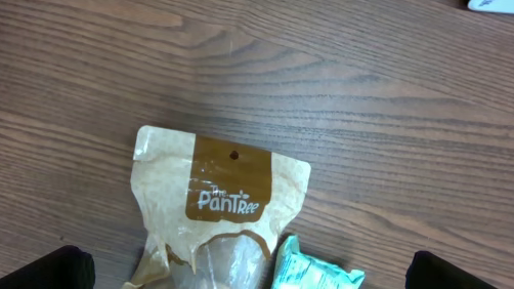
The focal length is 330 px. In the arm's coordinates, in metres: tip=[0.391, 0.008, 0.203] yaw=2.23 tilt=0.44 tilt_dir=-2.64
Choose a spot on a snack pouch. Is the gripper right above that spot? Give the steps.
Snack pouch: pixel (219, 189)
Where the gripper would land: (230, 189)
Error right in the picture: about -0.008 m
Error up in the picture: about 0.000 m
Picture right, in the arm's axes = (cos(yaw), sin(yaw)) = (cos(2.23), sin(2.23)) = (-0.612, 0.790)
Picture up, in the arm's axes = (-sin(yaw), cos(yaw)) = (-0.790, -0.612)
Move = error right * picture right + error up * picture up = -0.008 * (-0.612, 0.790) + 0.000 * (-0.790, -0.612) = (0.005, -0.006) m
Goal = tip + move = (0.391, 0.008) + (0.005, -0.006) = (0.396, 0.002) m
Length of the move = sqrt(0.005^2 + (-0.006)^2) = 0.008 m
Lined up (within 0.02 m)? 0.008 < 0.02, so yes
